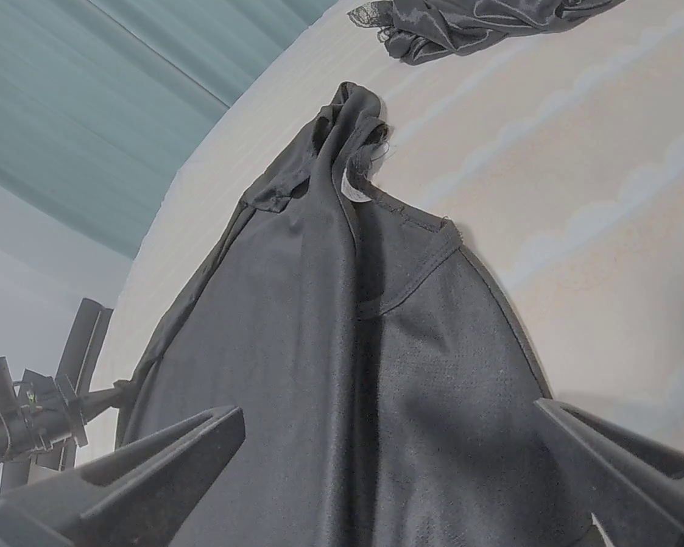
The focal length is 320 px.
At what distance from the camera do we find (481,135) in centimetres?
17.3

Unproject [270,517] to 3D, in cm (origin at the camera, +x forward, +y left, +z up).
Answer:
(15.8, 4.4, -14.2)

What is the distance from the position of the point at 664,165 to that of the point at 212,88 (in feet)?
6.00

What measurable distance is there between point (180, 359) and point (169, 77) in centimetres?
164.7

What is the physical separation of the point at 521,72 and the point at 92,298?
2.81m

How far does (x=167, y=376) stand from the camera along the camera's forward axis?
0.36 meters

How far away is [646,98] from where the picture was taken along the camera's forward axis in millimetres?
100

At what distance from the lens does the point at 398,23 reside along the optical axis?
10.12 inches

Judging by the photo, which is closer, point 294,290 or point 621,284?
point 621,284

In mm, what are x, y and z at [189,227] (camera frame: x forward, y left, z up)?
(610, 310, 89)

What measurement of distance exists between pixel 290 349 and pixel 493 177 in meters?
0.17

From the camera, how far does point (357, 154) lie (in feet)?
0.78

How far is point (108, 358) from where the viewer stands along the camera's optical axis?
0.74 m

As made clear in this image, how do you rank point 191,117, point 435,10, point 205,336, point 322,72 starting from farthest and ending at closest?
point 191,117 → point 322,72 → point 205,336 → point 435,10

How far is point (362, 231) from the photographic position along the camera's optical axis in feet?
0.67

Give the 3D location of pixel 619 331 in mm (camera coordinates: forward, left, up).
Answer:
(86, -97, -22)

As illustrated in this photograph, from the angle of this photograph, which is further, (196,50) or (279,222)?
(196,50)

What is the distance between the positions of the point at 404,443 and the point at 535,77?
0.23 metres

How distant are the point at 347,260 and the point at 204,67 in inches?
66.88

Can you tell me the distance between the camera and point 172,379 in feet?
1.13

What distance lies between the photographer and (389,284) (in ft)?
0.56

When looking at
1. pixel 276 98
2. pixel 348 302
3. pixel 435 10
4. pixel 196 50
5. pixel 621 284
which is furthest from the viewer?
pixel 196 50
